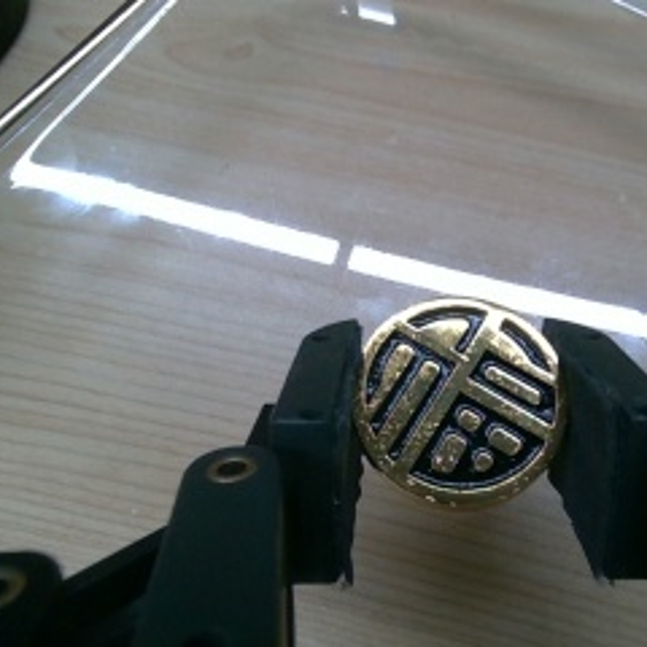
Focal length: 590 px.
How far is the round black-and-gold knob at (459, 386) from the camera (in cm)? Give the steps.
True size ~ 2.9 cm
Endpoints: (459, 300), (459, 505)
Size in the image = 505 - 300 = 205 px
Distance from the camera = focal length * true size / size in the image = 590 * 2.9 / 205 = 8.3 cm
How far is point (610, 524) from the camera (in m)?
0.072
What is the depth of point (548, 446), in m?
0.080
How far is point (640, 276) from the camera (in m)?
0.153
